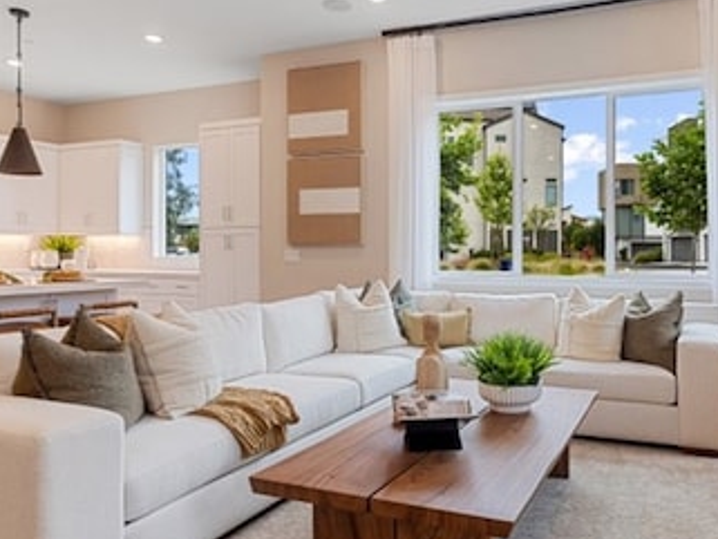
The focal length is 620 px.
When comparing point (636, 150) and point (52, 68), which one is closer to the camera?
point (636, 150)

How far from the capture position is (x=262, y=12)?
4.89 meters

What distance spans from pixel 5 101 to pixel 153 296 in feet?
9.01

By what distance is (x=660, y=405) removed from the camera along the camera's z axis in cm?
333

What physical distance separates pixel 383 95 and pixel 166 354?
11.1 feet

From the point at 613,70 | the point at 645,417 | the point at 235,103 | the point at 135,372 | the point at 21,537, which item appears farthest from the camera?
the point at 235,103

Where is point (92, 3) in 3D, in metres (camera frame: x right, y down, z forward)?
(-1.90, -1.95, 4.84)

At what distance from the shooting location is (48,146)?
7521 mm

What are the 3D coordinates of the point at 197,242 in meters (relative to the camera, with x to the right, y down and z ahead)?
(-1.74, -0.30, 7.28)

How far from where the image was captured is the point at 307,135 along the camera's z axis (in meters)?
5.70

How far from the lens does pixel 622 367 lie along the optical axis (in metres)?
3.52

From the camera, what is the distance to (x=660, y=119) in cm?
443

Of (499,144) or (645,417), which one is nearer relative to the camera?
(645,417)

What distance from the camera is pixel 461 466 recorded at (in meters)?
2.05

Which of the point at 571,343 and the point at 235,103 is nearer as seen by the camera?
the point at 571,343

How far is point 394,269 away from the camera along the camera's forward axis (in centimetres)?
526

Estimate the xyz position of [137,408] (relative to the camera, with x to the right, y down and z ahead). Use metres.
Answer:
(-0.83, 0.53, 2.54)

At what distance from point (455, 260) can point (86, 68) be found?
4.11m

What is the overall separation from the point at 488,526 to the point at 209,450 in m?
1.17

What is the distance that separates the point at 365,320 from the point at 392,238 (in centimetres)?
120

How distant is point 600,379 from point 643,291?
1.20 m

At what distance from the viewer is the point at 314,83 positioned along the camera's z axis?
565 cm

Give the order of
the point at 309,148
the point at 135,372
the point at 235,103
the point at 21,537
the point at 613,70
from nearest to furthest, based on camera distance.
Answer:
the point at 21,537 → the point at 135,372 → the point at 613,70 → the point at 309,148 → the point at 235,103
